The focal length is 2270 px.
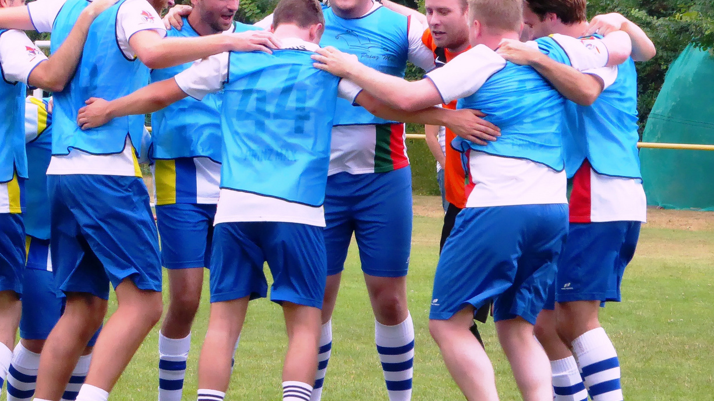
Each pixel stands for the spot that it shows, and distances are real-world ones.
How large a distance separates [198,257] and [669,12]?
3796cm

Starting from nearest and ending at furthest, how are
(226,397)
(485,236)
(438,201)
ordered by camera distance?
(485,236) → (226,397) → (438,201)

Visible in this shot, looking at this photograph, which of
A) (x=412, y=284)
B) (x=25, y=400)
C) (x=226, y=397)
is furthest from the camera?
(x=412, y=284)

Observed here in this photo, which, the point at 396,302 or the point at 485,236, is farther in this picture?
the point at 396,302

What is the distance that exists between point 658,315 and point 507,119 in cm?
1055

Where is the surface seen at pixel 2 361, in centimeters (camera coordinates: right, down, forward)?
(-144, 65, 920)

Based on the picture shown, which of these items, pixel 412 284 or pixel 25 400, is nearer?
pixel 25 400

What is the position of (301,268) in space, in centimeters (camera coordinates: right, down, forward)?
(-21, 26, 866)

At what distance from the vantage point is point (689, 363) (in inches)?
582

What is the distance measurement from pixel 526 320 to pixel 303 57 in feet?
4.33

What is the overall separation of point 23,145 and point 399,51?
212 cm

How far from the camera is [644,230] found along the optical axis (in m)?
34.9

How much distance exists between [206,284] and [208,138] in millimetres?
12620

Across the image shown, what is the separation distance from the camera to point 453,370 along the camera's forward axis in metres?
8.83

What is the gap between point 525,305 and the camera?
28.5 ft

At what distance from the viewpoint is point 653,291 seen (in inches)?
858

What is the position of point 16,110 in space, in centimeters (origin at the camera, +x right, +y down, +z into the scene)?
(-140, -37, 929)

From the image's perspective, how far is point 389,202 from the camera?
1027 cm

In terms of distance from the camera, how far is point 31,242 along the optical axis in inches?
399

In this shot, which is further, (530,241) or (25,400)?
(25,400)

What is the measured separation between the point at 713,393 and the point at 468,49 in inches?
177

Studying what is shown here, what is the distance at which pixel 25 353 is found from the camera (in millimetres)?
9964

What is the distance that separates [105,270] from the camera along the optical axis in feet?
30.4
